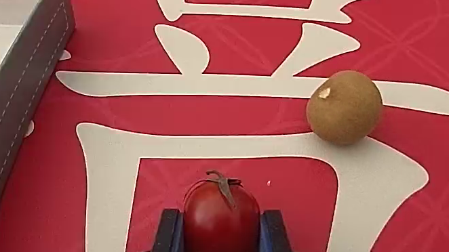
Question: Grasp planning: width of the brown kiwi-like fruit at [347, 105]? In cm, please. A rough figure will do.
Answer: Around 3 centimetres.

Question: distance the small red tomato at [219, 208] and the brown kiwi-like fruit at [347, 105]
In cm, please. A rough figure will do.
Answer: Around 6 centimetres.

